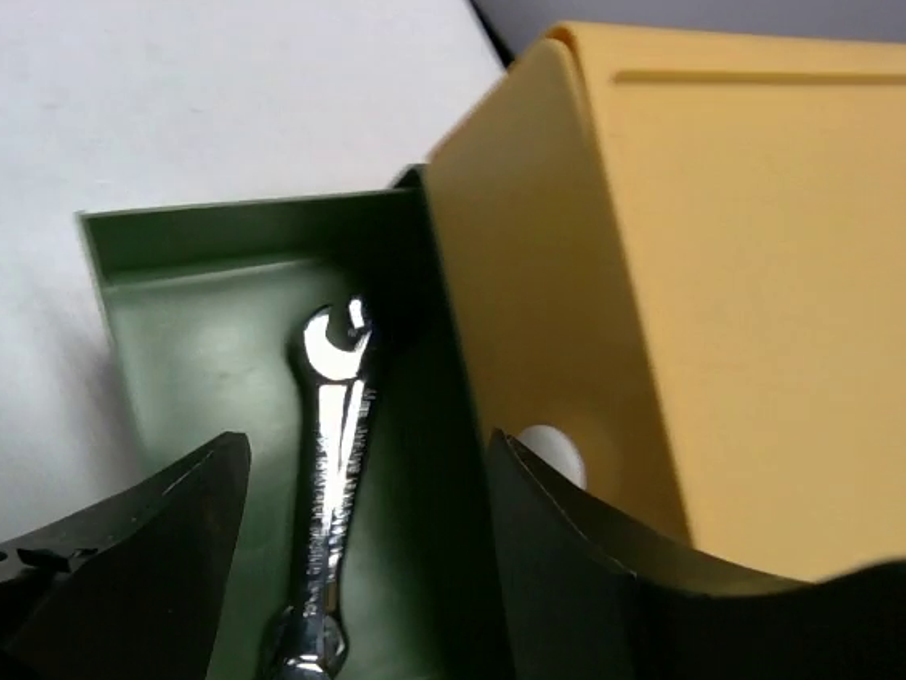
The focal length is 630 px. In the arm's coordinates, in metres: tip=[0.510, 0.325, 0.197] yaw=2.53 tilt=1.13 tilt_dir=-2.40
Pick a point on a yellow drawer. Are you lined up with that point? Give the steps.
Yellow drawer: at (714, 273)
Going straight down, the gripper lands at: (237, 474)
Gap right in the picture ≈ 0.059 m
Gap up in the picture ≈ 0.036 m
Picture right, in the arm's axes = (cos(yaw), sin(yaw)) = (cos(2.53), sin(2.53)) = (-0.819, 0.574)
Picture up, in the arm's axes = (-sin(yaw), cos(yaw)) = (-0.574, -0.819)
Move = gap right × picture right + gap up × picture up = 0.059 × (-0.819, 0.574) + 0.036 × (-0.574, -0.819) = (-0.069, 0.004) m
Goal = tip + move = (0.510, 0.325) + (-0.069, 0.004) = (0.441, 0.329) m
Length of the move = √((-0.069)² + 0.004²) = 0.069 m
Lined up (within 0.02 m)? 0.069 ≥ 0.02, so no
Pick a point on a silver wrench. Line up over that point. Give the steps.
Silver wrench: at (326, 514)
Going straight down, the gripper lands at: (237, 474)
Gap right in the picture ≈ 0.018 m
Gap up in the picture ≈ -0.017 m
Picture right, in the arm's axes = (cos(yaw), sin(yaw)) = (cos(2.53), sin(2.53)) = (-0.819, 0.574)
Picture up, in the arm's axes = (-sin(yaw), cos(yaw)) = (-0.574, -0.819)
Move = gap right × picture right + gap up × picture up = 0.018 × (-0.819, 0.574) + (-0.017) × (-0.574, -0.819) = (-0.005, 0.024) m
Goal = tip + move = (0.510, 0.325) + (-0.005, 0.024) = (0.505, 0.349) m
Length of the move = √((-0.005)² + 0.024²) = 0.025 m
Lined up before moving (within 0.02 m)? 0.025 ≥ 0.02, so no
